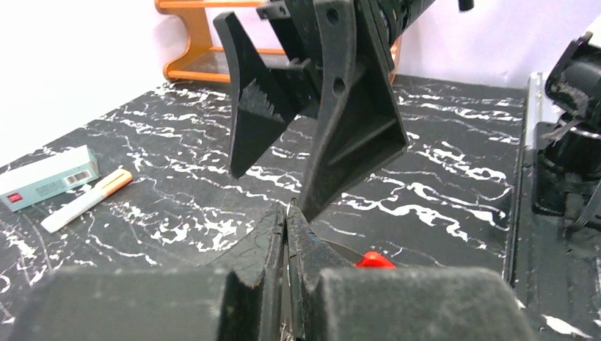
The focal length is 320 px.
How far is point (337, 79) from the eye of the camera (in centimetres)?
16.2

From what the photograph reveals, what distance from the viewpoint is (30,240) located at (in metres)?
0.37

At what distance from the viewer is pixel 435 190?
39.0 cm

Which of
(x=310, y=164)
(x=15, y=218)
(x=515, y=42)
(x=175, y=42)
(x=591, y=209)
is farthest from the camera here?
(x=175, y=42)

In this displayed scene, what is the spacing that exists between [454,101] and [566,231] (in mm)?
295

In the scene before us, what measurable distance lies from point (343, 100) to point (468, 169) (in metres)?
0.32

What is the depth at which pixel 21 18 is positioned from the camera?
483 millimetres

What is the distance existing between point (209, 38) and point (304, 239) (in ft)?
2.71

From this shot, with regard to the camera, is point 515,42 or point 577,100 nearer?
point 577,100

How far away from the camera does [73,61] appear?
561 mm

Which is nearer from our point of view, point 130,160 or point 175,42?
point 130,160

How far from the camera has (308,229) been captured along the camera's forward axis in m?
0.11

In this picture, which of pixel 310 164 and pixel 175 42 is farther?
pixel 175 42

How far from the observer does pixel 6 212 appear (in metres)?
0.41

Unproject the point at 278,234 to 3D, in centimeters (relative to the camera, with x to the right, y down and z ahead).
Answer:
(-0.7, 2.1, 10.2)

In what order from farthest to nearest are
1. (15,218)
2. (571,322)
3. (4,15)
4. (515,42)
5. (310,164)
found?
(515,42)
(4,15)
(15,218)
(571,322)
(310,164)

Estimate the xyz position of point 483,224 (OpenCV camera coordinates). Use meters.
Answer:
(0.197, 0.058, 0.344)

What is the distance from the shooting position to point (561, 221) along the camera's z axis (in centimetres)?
34.2

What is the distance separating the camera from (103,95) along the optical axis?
2.058 ft

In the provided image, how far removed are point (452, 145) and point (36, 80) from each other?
0.68 m

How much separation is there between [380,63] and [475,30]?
1.896 feet

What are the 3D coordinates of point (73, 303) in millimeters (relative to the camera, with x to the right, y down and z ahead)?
(-22, 13, 30)

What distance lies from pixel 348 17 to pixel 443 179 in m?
0.32
